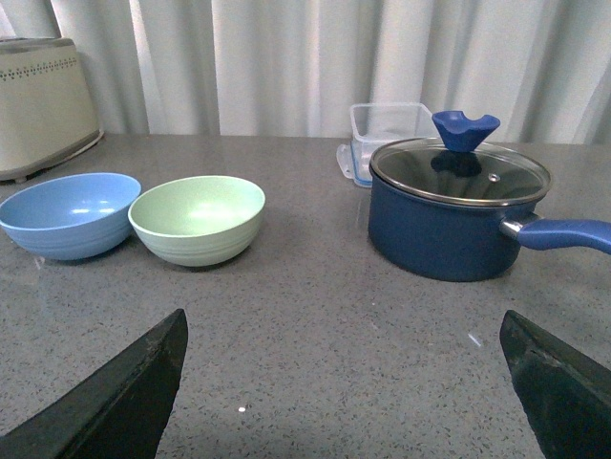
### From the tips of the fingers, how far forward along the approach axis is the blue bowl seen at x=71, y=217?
About 31.5 centimetres

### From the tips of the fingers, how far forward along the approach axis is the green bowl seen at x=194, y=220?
About 31.0 centimetres

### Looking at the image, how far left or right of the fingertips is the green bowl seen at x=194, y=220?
13.8 centimetres left

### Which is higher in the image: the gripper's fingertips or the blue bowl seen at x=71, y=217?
The blue bowl seen at x=71, y=217

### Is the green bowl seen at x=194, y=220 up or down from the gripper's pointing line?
Down

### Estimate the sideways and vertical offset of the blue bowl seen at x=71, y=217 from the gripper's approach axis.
28.4 centimetres left, 13.5 centimetres down

